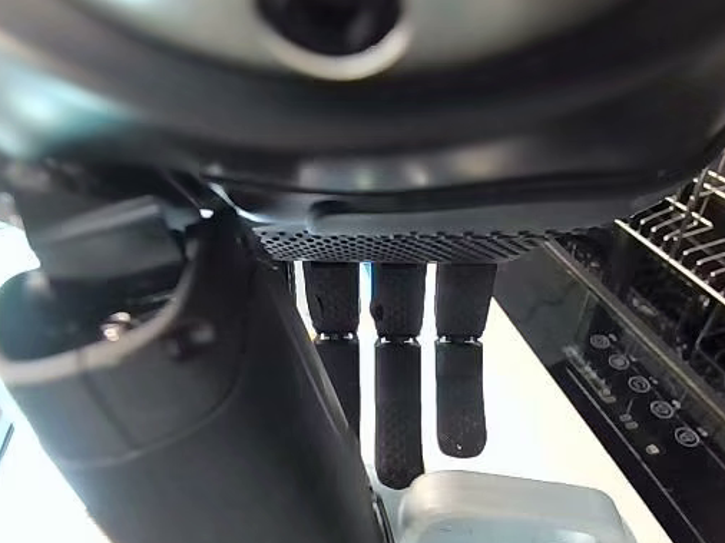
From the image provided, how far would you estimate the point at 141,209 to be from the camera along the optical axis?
48mm

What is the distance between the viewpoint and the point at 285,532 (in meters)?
0.06

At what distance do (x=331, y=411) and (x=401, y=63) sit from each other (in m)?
0.05

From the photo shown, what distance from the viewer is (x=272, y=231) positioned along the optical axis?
0.08 m

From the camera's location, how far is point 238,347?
0.170 ft

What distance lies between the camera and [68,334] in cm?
5.0

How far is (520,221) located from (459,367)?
9.2 centimetres

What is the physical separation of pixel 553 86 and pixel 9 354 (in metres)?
0.06

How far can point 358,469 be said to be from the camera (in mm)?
80

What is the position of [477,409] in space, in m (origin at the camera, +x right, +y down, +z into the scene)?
(0.037, 0.045, 0.135)

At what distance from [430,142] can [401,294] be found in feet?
0.31

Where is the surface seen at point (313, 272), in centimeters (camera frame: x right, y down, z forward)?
(-1.6, 0.1, 14.2)

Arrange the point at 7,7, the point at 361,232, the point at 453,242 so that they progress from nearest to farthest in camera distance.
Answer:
the point at 7,7
the point at 361,232
the point at 453,242

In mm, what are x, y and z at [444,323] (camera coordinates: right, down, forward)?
(27, 17, 141)

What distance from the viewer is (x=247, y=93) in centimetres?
4.5

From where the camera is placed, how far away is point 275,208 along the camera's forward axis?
58mm

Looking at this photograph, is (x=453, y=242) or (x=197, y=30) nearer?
(x=197, y=30)

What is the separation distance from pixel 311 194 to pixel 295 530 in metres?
0.05

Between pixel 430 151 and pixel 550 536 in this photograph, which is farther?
pixel 550 536

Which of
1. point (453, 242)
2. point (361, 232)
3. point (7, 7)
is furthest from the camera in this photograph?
point (453, 242)

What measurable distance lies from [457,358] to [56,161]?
0.404 feet

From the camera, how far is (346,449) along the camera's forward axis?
73mm

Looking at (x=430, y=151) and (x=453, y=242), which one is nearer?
(x=430, y=151)
